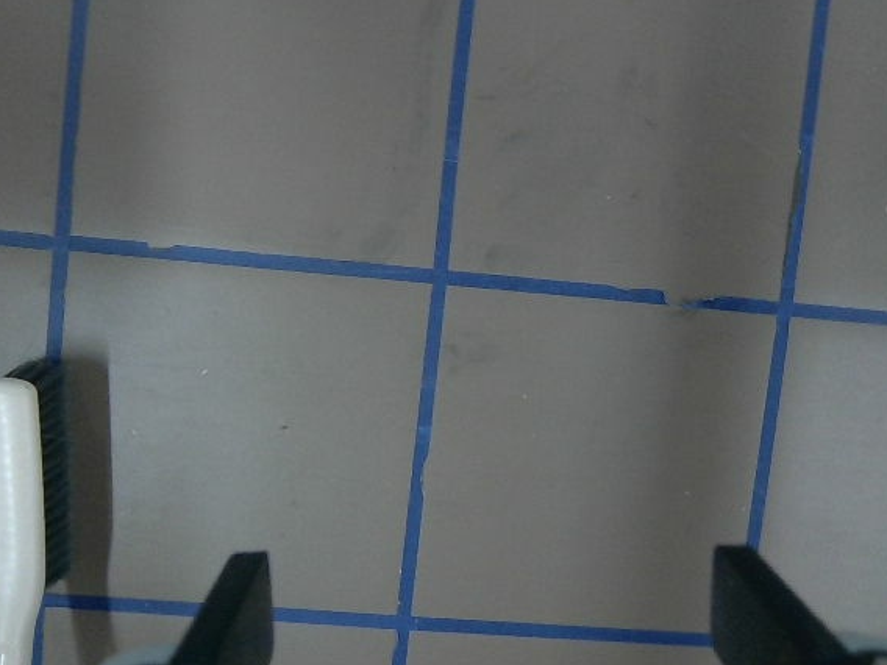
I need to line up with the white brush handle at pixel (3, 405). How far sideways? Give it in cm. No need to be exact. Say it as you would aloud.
Twenty-six centimetres to the left

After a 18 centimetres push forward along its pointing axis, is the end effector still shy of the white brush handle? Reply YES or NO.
YES

